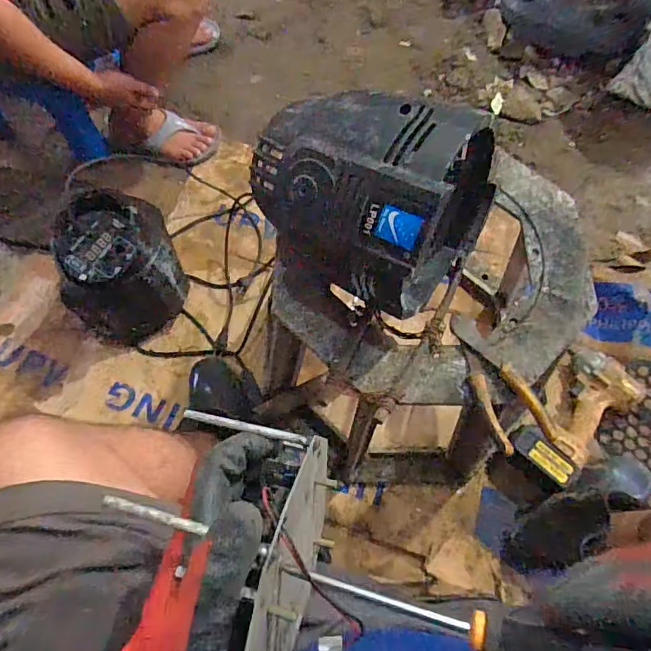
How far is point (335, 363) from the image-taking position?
1.884ft

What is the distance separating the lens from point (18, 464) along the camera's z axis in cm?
38.8

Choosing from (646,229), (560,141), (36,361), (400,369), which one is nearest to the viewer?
(400,369)

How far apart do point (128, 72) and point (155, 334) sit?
0.490 m

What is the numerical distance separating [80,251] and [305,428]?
470 mm

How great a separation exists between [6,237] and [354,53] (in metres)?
0.963

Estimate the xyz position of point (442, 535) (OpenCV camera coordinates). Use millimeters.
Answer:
(189, 341, 790)

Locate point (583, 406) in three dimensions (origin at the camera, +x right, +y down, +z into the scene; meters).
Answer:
(0.439, 0.138, 0.837)

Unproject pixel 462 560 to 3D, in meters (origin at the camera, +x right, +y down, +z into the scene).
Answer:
(0.216, 0.370, 0.767)

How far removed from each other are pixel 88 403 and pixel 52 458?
46.9cm

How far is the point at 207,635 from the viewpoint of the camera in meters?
0.225

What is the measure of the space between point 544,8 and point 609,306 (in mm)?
802

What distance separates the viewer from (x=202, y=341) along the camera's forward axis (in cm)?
97.8

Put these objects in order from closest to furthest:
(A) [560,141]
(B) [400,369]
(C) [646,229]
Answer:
(B) [400,369], (C) [646,229], (A) [560,141]

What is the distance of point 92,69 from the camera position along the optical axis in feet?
2.842

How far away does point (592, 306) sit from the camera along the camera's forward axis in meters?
0.588

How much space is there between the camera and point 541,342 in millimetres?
576

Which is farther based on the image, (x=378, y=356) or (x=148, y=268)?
(x=148, y=268)

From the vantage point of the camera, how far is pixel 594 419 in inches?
32.44

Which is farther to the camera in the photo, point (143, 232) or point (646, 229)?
point (646, 229)

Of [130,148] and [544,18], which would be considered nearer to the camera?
[130,148]

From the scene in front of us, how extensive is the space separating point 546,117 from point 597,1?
274mm

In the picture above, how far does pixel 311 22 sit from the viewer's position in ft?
4.214
